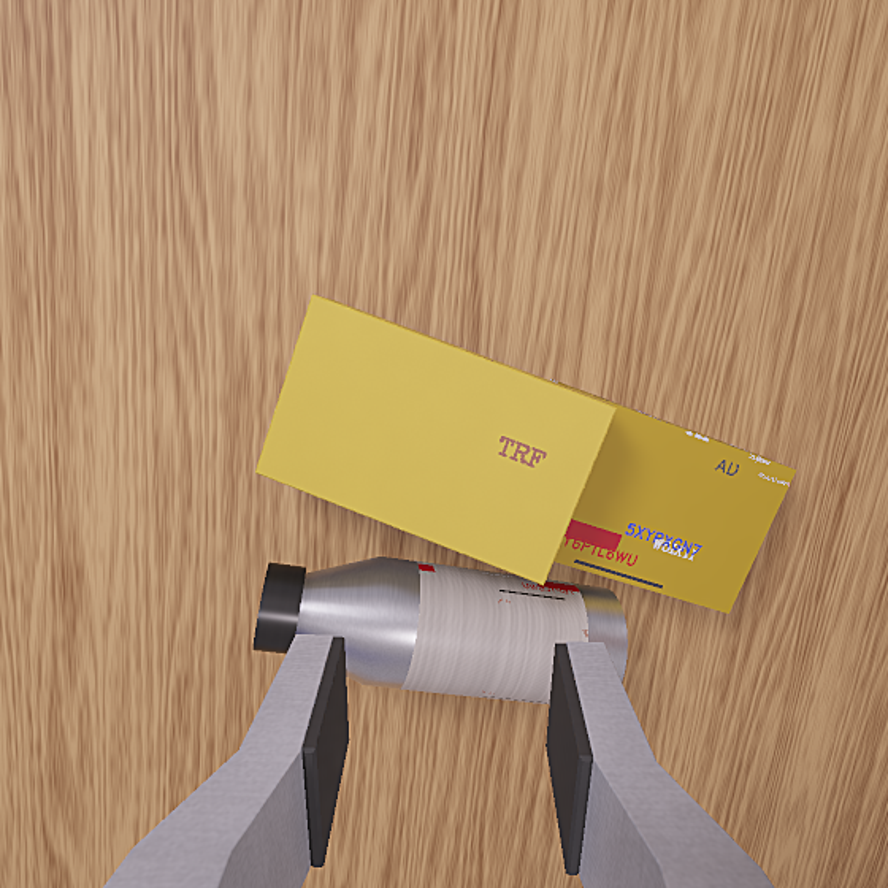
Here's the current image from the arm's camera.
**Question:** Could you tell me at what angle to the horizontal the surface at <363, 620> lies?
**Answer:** 32°

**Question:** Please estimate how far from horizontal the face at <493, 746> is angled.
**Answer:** 0°

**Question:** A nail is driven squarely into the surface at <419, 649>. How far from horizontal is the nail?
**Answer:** 83°

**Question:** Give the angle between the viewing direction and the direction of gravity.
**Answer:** 16°

